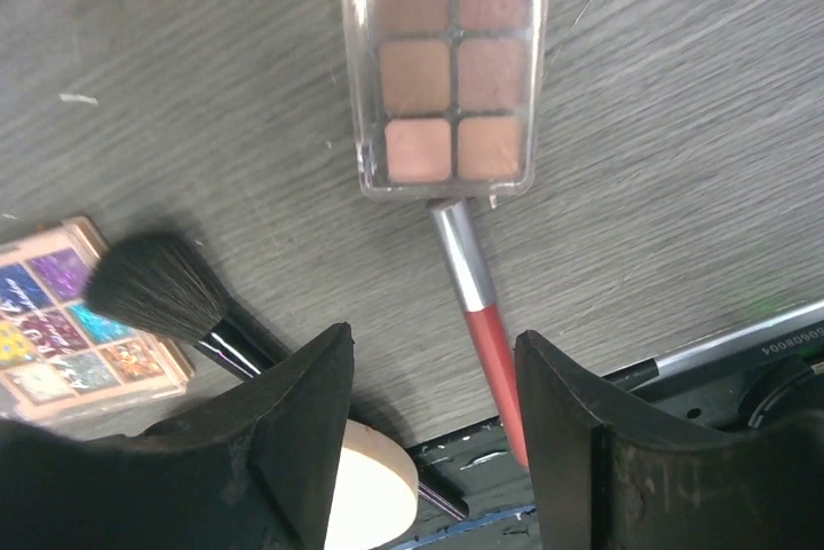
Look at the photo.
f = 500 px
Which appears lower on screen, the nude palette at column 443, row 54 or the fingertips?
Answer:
the fingertips
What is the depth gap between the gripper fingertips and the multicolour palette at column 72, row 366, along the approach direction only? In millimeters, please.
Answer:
10 millimetres
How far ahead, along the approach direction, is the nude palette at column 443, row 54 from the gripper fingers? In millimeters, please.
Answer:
52 millimetres
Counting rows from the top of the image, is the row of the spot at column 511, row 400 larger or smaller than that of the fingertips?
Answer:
larger
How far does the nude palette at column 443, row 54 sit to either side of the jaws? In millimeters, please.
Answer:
3 millimetres to the right
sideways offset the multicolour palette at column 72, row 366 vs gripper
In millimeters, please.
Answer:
132 millimetres to the left
